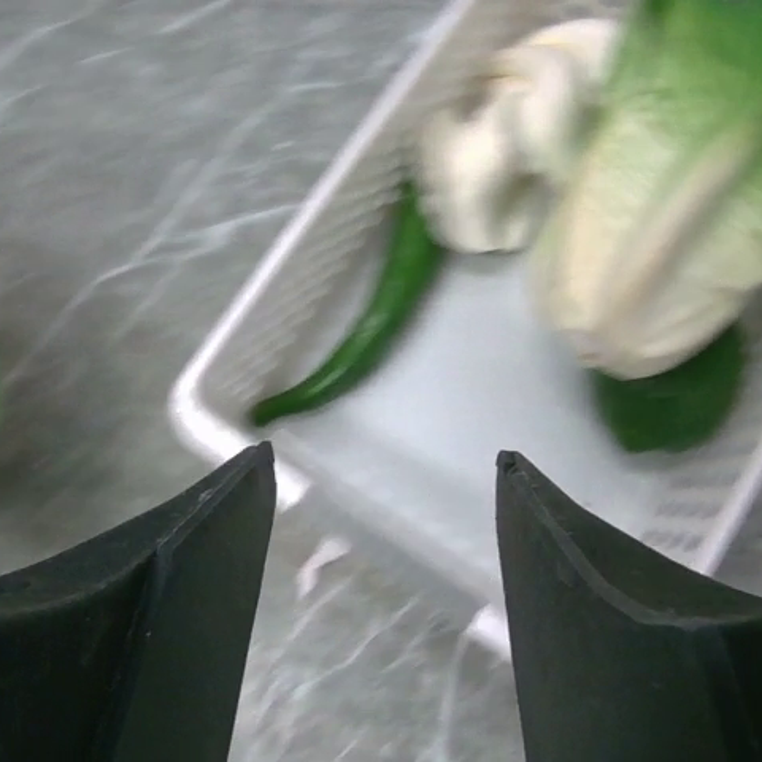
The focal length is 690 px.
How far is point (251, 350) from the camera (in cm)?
30.1
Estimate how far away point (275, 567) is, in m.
0.337
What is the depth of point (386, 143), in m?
0.307
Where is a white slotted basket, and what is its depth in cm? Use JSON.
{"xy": [397, 491], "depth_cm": 34.2}
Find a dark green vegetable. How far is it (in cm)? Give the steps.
Pixel: (669, 408)
Opposite edges: (606, 421), (742, 377)
Apparent size = √((742 − 606)² + (421 − 377)²) = 143 px
True size ≈ 6.3 cm
Distance = focal length × true size ÷ apparent size = 690 × 6.3 ÷ 143 = 30.4 cm
